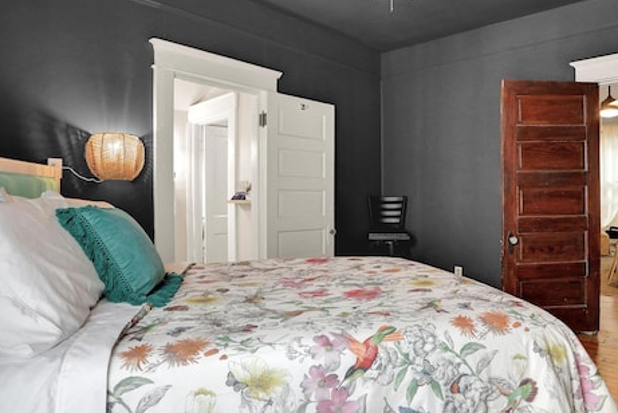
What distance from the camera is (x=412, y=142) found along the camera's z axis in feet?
16.5

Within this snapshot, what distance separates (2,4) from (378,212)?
353 cm

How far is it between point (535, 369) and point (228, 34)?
333 cm

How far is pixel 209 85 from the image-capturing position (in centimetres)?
369

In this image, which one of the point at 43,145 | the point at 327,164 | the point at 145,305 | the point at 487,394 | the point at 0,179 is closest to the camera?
the point at 487,394

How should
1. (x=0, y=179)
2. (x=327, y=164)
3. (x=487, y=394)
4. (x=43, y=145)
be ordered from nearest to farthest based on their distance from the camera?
(x=487, y=394), (x=0, y=179), (x=43, y=145), (x=327, y=164)

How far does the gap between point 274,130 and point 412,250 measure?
206 cm

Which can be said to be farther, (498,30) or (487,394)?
(498,30)

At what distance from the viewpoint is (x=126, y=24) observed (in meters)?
3.18

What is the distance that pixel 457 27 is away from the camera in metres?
4.43

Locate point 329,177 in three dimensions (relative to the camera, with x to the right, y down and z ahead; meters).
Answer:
(0.20, -0.28, 4.56)

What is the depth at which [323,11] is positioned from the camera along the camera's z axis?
410cm

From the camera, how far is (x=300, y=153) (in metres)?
4.33

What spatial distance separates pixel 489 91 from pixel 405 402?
3.83m

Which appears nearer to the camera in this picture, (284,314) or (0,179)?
(284,314)

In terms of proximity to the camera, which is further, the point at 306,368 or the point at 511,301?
the point at 511,301

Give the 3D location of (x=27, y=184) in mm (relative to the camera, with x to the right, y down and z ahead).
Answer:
(-1329, -107, 2318)

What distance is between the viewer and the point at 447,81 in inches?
186

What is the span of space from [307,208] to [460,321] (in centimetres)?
302

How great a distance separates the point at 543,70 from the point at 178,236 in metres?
4.59

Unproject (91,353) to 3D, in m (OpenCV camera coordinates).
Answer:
(-0.50, 0.34, 1.14)

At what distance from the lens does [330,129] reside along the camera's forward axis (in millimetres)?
4572

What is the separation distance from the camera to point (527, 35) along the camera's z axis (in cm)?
413
